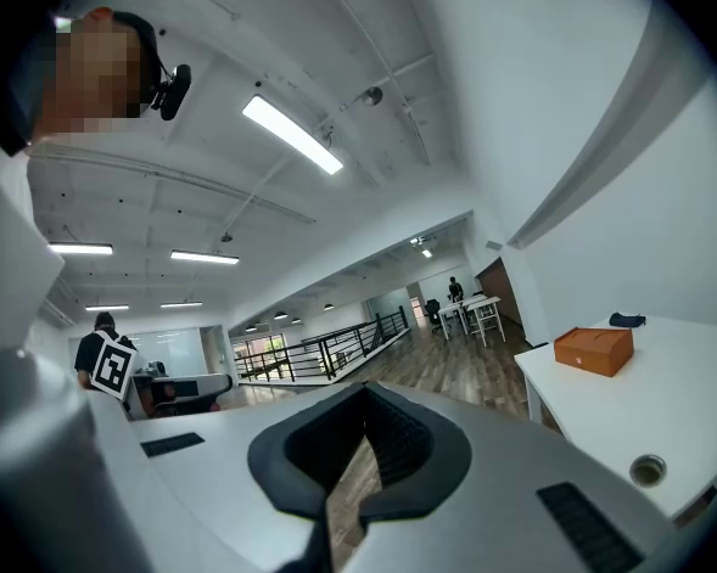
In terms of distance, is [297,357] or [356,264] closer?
[356,264]

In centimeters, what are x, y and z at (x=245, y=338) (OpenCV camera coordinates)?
(-331.1, 151.0, 482.4)

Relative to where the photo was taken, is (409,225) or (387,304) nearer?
(409,225)

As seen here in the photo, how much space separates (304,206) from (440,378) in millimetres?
3653

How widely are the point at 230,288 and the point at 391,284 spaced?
5176 mm

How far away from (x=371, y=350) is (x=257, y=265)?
4.00m

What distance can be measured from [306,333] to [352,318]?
1.52m

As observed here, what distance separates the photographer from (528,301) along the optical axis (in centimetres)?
185.0

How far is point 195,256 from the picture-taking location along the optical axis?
255.5 cm

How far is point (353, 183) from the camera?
2962 mm

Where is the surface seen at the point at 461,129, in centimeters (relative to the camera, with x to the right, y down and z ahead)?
(115.2, -179.7, 154.8)

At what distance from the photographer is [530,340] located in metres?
1.94

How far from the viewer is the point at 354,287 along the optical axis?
5.31m

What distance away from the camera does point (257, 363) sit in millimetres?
4706

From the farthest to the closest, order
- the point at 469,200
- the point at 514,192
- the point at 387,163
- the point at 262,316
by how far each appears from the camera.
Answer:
the point at 262,316, the point at 387,163, the point at 469,200, the point at 514,192

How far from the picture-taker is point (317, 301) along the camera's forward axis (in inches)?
210.14

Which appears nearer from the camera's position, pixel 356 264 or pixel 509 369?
pixel 509 369

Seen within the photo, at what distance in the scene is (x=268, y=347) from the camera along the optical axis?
4.84 m

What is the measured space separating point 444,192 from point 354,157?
1.42 metres

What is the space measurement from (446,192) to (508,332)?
2876 millimetres

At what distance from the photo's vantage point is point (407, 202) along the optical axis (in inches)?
110.00

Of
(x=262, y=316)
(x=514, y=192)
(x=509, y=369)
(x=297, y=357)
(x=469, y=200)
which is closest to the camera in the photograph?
(x=514, y=192)

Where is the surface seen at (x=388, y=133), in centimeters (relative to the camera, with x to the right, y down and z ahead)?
(39.4, -208.3, 206.9)
